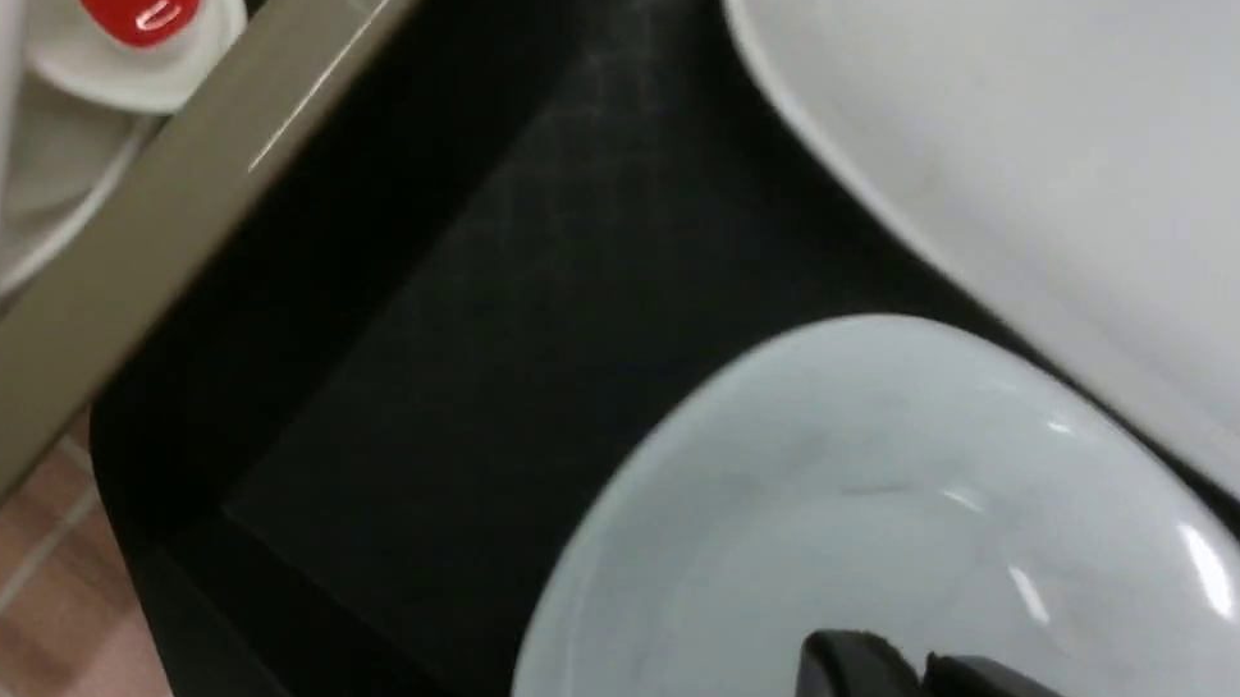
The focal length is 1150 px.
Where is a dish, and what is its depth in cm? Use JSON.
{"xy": [870, 503], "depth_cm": 23.3}
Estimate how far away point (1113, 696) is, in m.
0.221
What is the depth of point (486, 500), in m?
0.235
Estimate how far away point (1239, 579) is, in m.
0.206
